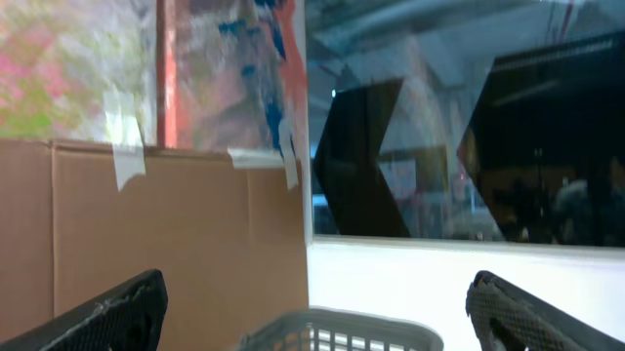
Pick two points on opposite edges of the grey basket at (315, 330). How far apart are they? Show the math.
True size ≈ 28.3 cm
Opposite edges: (260, 330), (431, 330)
Size in the image = 431 - 260 = 171 px
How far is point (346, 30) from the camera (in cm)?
88.8
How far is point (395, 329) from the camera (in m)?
0.533
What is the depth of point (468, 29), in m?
0.722
